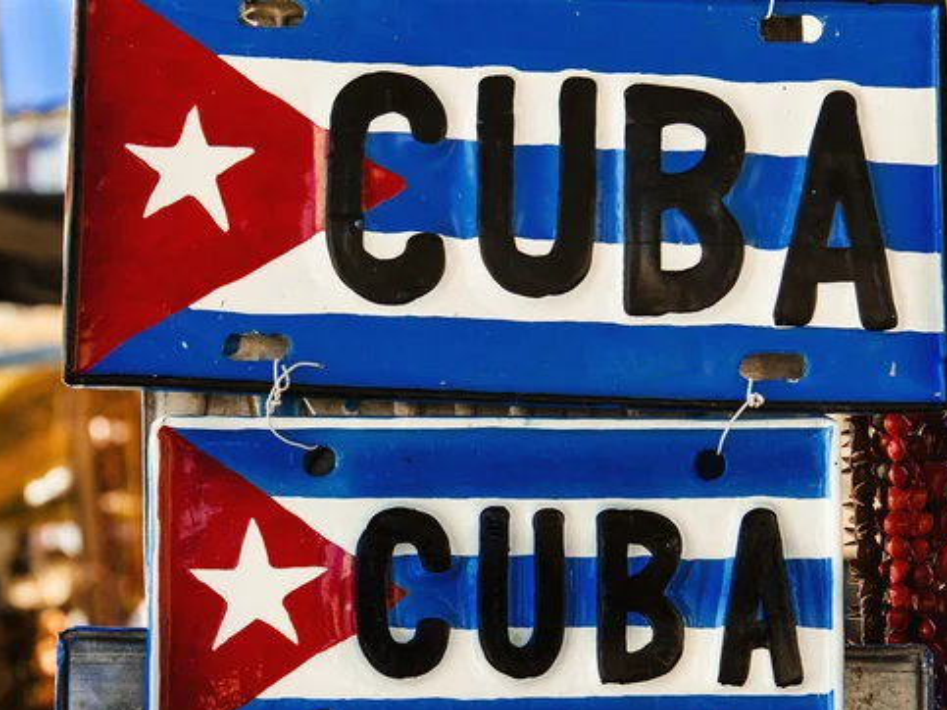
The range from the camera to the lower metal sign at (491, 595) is 67.8 centimeters.
